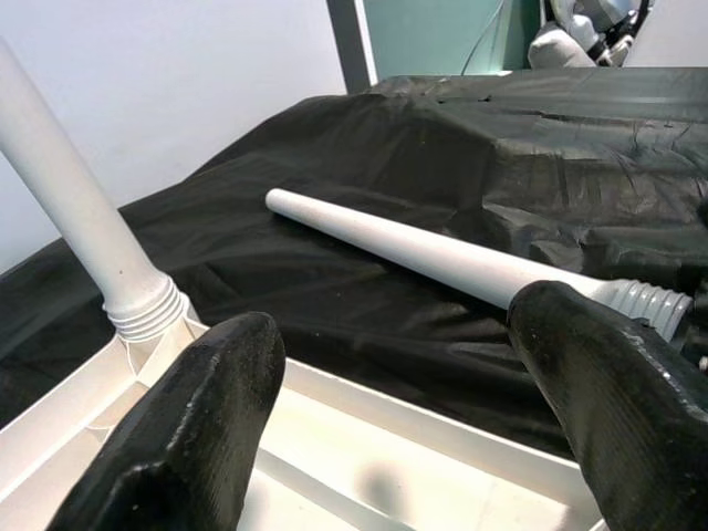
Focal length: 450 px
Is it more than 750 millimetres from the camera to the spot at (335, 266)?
No.
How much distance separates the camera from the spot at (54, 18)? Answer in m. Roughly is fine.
0.45 metres.
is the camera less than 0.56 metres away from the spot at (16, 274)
Yes.
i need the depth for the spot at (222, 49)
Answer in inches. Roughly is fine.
24 inches.
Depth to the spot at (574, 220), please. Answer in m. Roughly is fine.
0.34 metres.
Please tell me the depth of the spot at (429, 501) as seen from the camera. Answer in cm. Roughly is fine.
20 centimetres.
